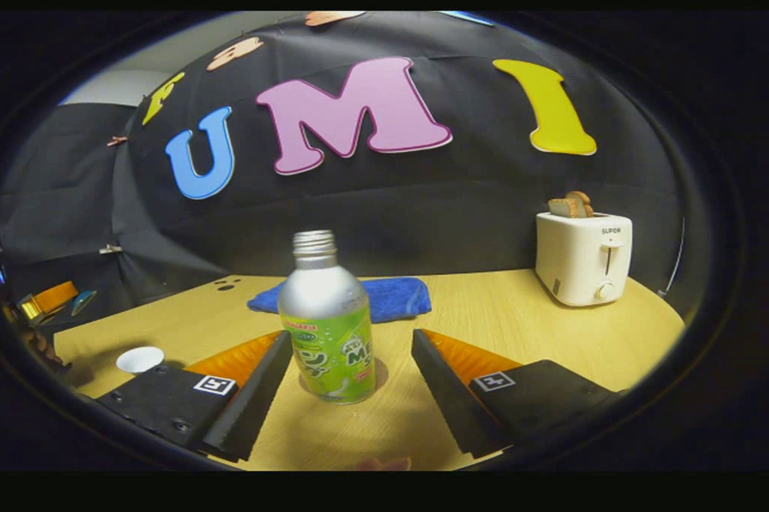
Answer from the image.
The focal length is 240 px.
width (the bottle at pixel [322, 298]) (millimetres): 63
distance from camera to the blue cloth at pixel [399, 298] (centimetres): 37.4
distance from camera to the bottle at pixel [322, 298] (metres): 0.147
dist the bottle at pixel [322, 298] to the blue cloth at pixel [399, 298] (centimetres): 25.3
